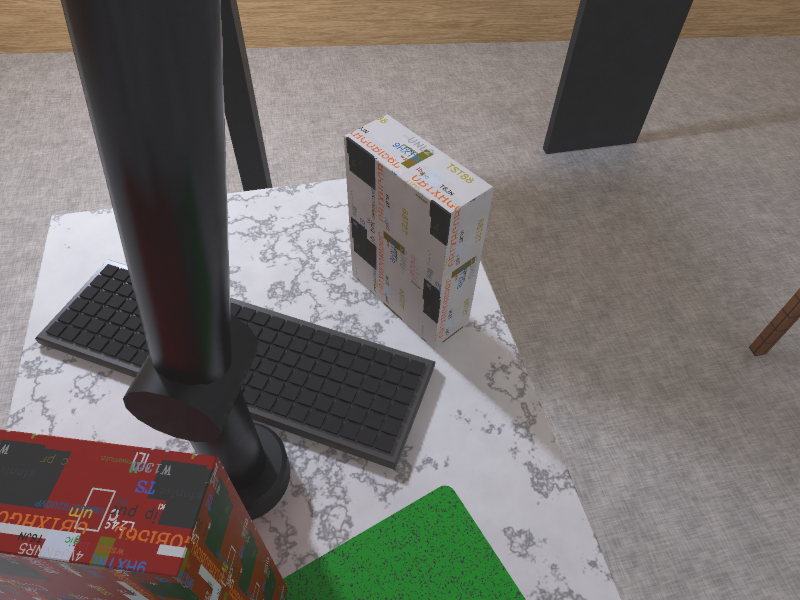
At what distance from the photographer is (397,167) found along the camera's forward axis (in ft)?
1.80

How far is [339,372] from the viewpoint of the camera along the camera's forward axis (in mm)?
635

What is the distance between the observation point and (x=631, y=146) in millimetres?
2214

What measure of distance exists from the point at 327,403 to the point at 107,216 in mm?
439

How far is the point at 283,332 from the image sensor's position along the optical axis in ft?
2.20

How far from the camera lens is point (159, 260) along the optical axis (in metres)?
0.28

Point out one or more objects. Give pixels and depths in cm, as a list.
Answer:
- keyboard (285,373): 63.3 cm

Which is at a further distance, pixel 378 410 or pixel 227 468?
pixel 378 410

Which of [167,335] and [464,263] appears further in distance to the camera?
[464,263]

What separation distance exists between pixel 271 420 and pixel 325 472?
78 mm

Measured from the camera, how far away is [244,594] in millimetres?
377

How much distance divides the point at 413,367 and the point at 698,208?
1.74m

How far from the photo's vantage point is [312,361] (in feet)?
2.11

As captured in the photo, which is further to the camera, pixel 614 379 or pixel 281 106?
pixel 281 106

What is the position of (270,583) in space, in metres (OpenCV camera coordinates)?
(-0.099, 0.217, 0.447)

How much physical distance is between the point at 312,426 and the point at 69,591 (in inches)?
11.42

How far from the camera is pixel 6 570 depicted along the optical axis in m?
0.30

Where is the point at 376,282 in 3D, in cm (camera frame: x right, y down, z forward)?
(-2.8, -2.1, 70.0)
